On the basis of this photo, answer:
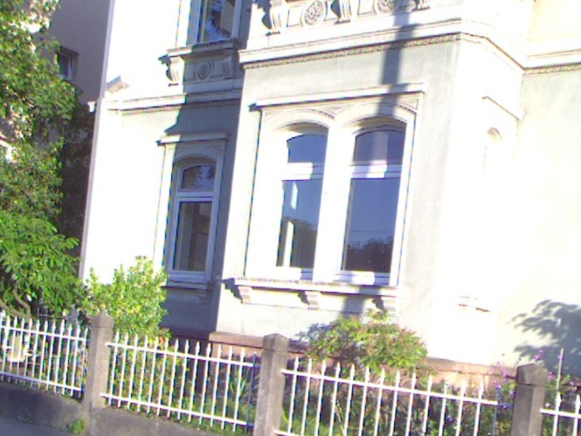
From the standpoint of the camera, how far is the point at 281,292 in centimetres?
1128

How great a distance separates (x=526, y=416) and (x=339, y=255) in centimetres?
495

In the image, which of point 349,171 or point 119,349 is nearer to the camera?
point 119,349

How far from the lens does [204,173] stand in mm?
17608

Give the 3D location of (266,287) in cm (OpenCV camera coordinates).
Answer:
(-31, 88, 1133)

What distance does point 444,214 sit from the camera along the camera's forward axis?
1002 cm

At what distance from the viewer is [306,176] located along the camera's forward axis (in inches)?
459

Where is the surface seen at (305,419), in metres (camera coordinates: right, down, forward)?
(0.17, 2.14, 9.31)

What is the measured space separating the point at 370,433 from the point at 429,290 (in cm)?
240

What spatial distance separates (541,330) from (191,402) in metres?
4.38

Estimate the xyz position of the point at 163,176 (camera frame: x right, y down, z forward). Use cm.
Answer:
(-215, -65, 1515)

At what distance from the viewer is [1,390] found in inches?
426

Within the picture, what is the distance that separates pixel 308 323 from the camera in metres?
11.0

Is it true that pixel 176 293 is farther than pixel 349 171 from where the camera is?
Yes

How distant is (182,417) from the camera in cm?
905

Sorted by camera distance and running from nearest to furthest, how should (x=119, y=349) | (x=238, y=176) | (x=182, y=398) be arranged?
(x=119, y=349) → (x=182, y=398) → (x=238, y=176)

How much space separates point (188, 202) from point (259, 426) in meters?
7.38

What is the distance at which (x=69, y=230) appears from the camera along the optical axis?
2095 cm

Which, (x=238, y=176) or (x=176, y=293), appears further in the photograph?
(x=176, y=293)

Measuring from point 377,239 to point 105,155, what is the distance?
17.3 feet

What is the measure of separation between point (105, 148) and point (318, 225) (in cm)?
475

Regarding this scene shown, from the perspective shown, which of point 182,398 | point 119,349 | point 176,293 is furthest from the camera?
point 176,293

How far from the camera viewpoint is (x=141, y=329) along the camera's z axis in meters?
11.2
